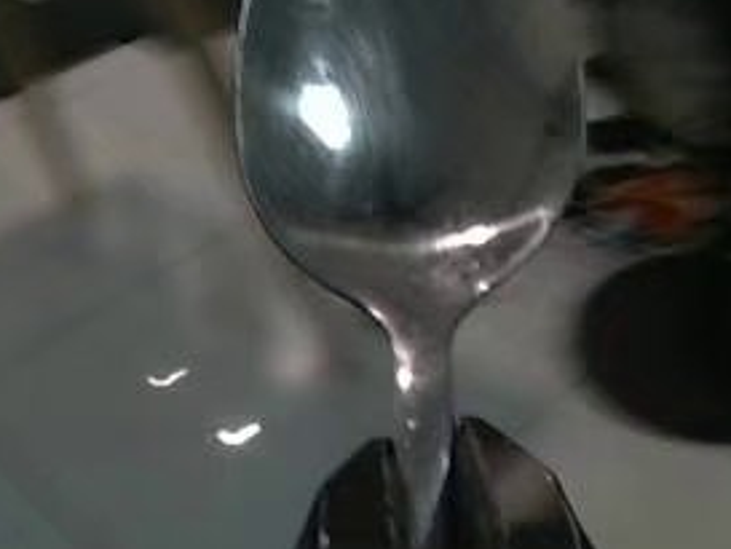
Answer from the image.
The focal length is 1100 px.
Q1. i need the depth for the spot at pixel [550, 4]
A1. About 0.13 m.

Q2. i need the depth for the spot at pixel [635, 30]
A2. About 1.02 m.

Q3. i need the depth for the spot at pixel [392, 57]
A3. About 0.12 m.

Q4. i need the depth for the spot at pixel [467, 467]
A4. About 0.09 m.

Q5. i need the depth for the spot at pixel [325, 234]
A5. About 0.12 m.

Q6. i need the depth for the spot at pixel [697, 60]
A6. About 1.02 m.

